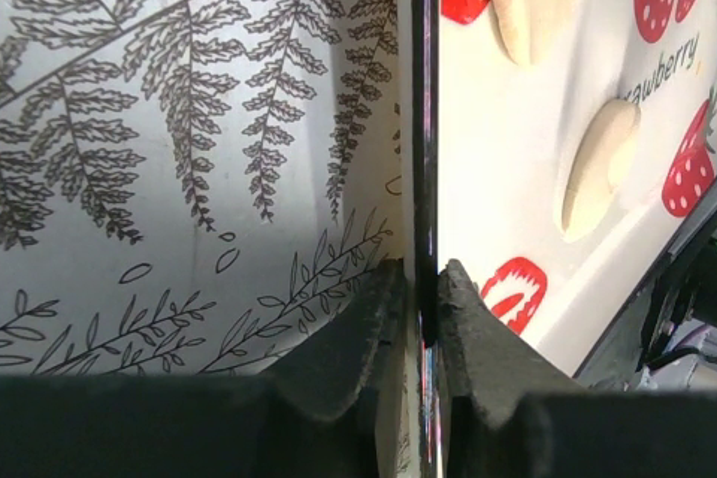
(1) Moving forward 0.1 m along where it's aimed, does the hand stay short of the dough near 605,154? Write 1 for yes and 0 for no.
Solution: 0
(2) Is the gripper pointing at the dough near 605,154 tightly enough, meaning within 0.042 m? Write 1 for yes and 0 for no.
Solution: 0
